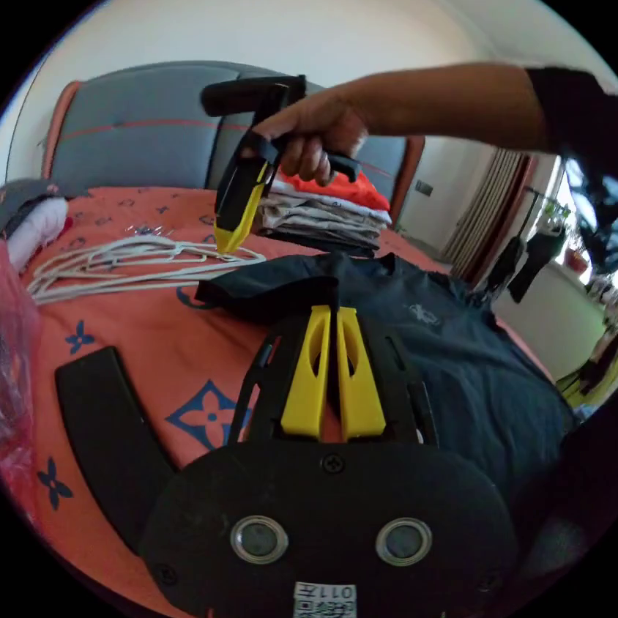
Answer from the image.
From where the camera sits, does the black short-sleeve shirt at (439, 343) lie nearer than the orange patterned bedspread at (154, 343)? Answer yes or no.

no

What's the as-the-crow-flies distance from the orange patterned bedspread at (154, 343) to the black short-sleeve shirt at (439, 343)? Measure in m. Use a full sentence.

From the orange patterned bedspread at (154, 343) to the black short-sleeve shirt at (439, 343) it is 0.594 metres.

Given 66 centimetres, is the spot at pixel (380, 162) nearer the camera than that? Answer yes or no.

no

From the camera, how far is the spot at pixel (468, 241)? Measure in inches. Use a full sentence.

The spot at pixel (468, 241) is at a depth of 79.6 inches.

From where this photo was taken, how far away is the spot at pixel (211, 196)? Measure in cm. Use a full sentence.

The distance between the lens and the spot at pixel (211, 196) is 97.3 centimetres.

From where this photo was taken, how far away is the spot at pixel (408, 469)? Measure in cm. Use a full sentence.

The spot at pixel (408, 469) appears at a camera distance of 4.2 centimetres.

